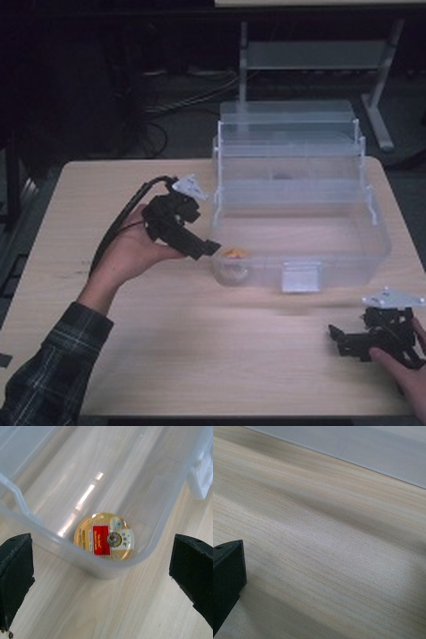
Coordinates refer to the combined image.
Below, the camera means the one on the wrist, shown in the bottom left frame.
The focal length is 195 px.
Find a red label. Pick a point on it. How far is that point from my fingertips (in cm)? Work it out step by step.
Where the fingertips would meet: pixel (101, 546), depth: about 11.4 cm
Red label: pixel (105, 535), depth: about 22.7 cm
Ahead = object depth - fingertip depth = 22.7 - 11.4 = 11.3 cm
Right of the fingertips: about 1.5 cm
Down from the fingertips: about -0.5 cm
Distance = sqrt(ahead^2 + right^2 + down^2) = sqrt(11.3^2 + 1.5^2 + (-0.5)^2) = 11.4 cm
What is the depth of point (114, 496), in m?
0.277
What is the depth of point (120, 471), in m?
0.293
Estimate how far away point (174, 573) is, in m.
0.097
